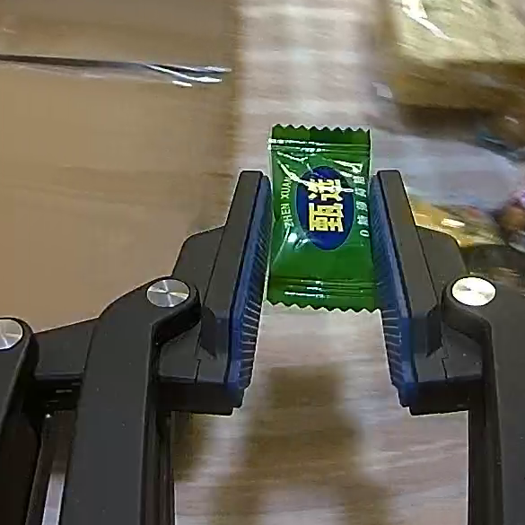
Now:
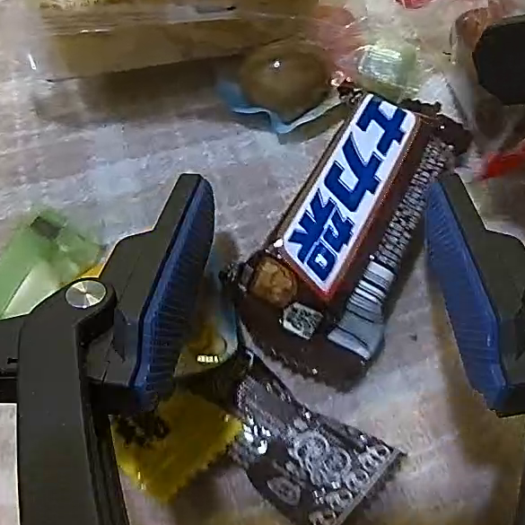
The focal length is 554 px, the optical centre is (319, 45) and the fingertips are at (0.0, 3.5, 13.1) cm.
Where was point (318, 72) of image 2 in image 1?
out of view
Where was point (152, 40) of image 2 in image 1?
[457, 92]
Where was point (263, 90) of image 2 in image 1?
[506, 131]
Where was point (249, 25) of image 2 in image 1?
[513, 94]
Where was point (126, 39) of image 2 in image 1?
[449, 88]
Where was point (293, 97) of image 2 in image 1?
[521, 138]
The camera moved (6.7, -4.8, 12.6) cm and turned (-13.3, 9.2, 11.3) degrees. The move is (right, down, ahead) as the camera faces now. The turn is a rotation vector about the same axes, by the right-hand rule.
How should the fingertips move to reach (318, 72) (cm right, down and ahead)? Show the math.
In image 1: out of view, so can't triangulate
Depth by eye ≈ 16.0 cm
Right of the camera = (x − centre x) × depth / focal length = (318 − 319) × 16.0 / 554 = 0.0 cm
Down from the camera = (y − centre y) × depth / focal length = (72 − 45) × 16.0 / 554 = 0.8 cm
From the fingertips = (right, down, depth) − fingertips = (0.0, 0.8, 16.0) − (0.0, 3.5, 13.1) = (0.0, -2.7, 2.9) cm
Between the fingers? no
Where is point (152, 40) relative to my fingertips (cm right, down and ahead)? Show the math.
In image 1: (457, 92)
Lens distortion: small
Without the rotation = (457, 92) rotated by (13.3, -9.2, -11.3) degrees = (360, -55)
Parallax in x = 360 − 152 = 208 px
Pixels from centre = 360 − 319 = 41 px
Depth = (focal length × move right − pixels from centre × move ahead) / parallax = (554 × 6.7 − 41 × 12.6) / 208 = (3711.8 − 516.6) / 208 = 3195.2 / 208 = 15.4 cm
Right of the camera ≈ -4.8 cm
Down from the camera ≈ -0.1 cm
From the fingertips = (right, down, depth) − fingertips = (-4.8, -0.1, 15.4) − (0.0, 3.5, 13.1) = (-4.8, -3.6, 2.3) cm
Between the fingers? no
